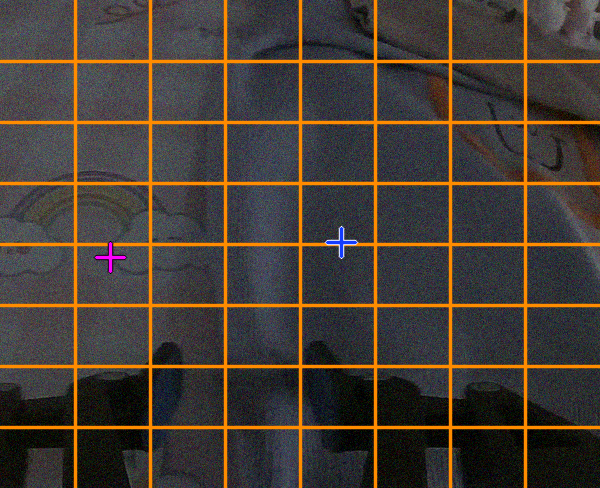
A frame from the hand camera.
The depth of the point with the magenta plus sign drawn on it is 183 mm.
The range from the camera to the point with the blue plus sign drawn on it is 200 mm.
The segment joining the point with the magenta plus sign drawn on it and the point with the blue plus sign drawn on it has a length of 91 mm.
